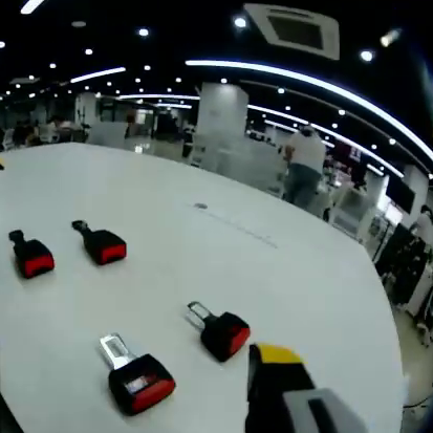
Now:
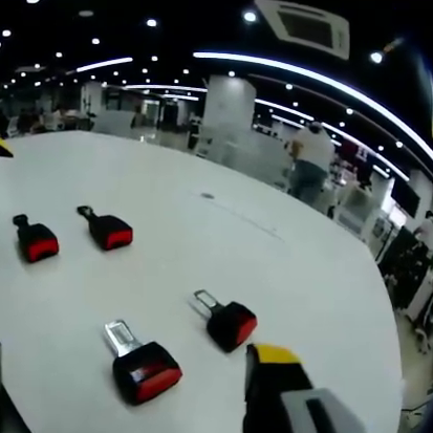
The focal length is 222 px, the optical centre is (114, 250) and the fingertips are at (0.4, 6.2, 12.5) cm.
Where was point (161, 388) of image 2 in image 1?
[156, 399]
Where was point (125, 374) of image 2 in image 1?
[120, 386]
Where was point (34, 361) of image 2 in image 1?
[32, 374]
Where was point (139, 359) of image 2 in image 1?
[134, 371]
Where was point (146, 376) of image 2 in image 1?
[141, 387]
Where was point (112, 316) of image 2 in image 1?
[107, 330]
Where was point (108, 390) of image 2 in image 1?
[104, 401]
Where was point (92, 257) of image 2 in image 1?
[87, 272]
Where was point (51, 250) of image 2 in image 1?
[47, 265]
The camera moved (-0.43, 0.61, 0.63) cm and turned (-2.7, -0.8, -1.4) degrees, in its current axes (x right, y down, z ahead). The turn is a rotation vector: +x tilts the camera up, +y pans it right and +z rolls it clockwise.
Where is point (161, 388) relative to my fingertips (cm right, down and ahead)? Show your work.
Same point in image 1: (156, 399)
Lens distortion: too large to triangulate
Depth by eye ~ 15.7 cm
Right of the camera ~ 4.0 cm
Down from the camera ~ 11.6 cm
From the fingertips = (right, down, depth) - fingertips = (4.0, 11.6, 15.7) - (0.4, 6.2, 12.5) = (3.6, 5.4, 3.2) cm
Is that point where the fingertips would close? no
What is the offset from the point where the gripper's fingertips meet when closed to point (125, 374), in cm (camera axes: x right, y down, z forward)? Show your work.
Same point in image 1: (120, 386)
Lens distortion: too large to triangulate
Depth by eye ~ 16.2 cm
Right of the camera ~ 0.9 cm
Down from the camera ~ 10.2 cm
From the fingertips = (right, down, depth) - fingertips = (0.9, 10.2, 16.2) - (0.4, 6.2, 12.5) = (0.5, 4.0, 3.7) cm
Is that point where the fingertips would close? no
